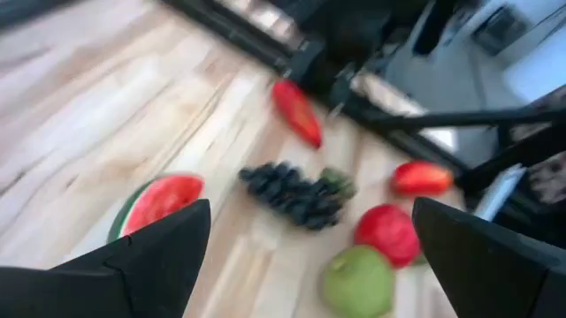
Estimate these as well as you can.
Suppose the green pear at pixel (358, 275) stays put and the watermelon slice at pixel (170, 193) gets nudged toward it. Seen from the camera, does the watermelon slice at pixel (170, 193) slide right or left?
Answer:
right
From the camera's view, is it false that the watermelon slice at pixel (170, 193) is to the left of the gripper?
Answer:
no
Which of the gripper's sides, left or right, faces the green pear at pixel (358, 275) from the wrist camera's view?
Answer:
right
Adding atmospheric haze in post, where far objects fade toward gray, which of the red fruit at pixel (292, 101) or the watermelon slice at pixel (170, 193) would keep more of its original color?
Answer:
the watermelon slice
